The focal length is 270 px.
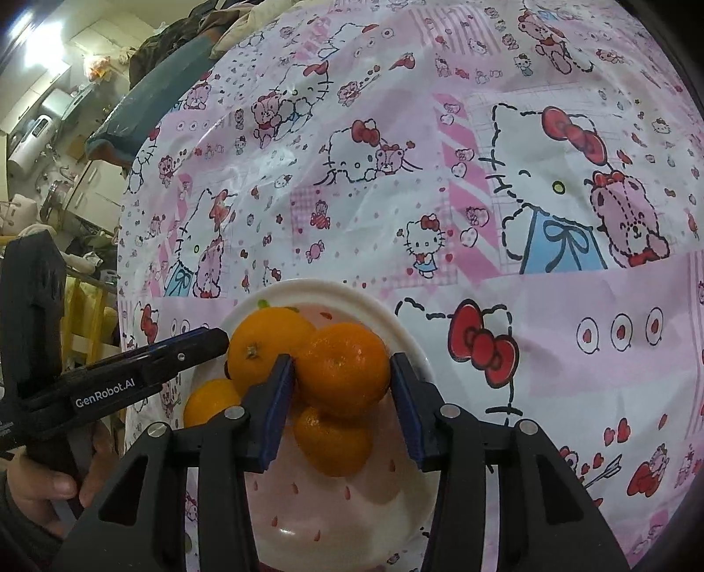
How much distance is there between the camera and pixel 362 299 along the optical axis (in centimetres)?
14.7

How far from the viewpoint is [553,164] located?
0.376 feet

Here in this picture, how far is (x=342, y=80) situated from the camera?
231 millimetres

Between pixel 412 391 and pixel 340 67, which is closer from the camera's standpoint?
pixel 412 391

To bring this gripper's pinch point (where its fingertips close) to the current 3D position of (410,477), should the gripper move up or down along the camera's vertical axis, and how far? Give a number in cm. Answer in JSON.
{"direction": "down", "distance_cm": 5.7}

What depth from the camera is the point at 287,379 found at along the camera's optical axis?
100mm

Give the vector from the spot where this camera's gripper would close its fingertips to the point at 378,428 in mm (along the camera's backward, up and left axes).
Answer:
(-5, -38, -19)

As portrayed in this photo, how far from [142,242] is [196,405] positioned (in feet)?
1.14

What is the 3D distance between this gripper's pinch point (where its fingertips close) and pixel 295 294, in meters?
0.07

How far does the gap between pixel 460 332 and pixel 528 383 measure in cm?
4.6

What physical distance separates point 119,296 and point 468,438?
0.50 meters

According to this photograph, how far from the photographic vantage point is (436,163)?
164 millimetres

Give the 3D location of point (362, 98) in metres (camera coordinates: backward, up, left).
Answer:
(-0.195, 0.172, -0.019)

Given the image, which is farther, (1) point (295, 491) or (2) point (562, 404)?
(1) point (295, 491)

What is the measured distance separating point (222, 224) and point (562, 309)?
27.9cm

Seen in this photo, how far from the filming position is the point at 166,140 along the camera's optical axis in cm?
32.1

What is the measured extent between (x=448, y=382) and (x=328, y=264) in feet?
0.37

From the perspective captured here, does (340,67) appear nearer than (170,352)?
No

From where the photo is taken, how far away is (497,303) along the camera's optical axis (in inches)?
4.76

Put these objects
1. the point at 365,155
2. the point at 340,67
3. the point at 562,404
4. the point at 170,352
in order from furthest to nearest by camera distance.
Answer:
the point at 340,67
the point at 365,155
the point at 170,352
the point at 562,404

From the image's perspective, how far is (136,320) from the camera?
276 mm

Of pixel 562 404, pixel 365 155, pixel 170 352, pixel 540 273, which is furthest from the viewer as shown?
pixel 365 155

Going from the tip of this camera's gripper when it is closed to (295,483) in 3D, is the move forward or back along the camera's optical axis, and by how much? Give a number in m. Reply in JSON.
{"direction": "forward", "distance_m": 0.020}

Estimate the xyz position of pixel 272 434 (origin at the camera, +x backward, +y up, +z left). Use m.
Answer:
(-0.072, -0.043, 0.021)

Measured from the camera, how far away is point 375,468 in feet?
0.42

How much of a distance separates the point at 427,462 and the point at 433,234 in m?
0.13

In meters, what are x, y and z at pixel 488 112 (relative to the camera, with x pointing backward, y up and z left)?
(-0.149, 0.136, -0.111)
